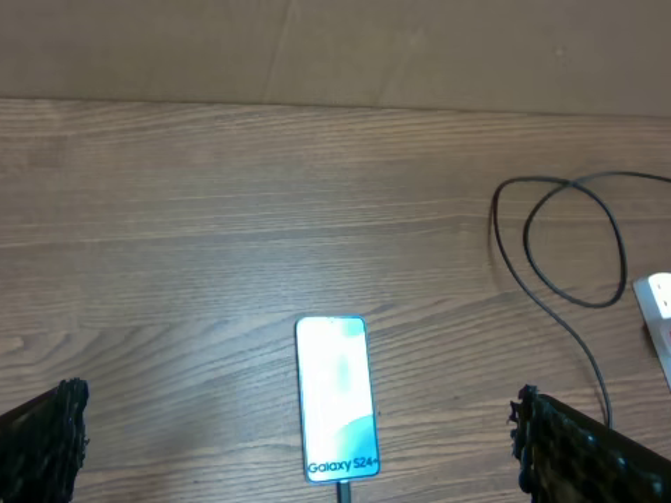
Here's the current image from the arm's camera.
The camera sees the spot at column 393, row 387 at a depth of 49 centimetres.
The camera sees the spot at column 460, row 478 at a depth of 48 centimetres.
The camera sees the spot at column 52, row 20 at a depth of 38 centimetres.
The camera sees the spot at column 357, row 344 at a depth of 48 centimetres.
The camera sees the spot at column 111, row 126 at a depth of 48 centimetres.
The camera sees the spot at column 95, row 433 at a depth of 39 centimetres.
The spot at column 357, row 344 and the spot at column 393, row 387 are 6 centimetres apart.
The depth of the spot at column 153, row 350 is 43 centimetres.
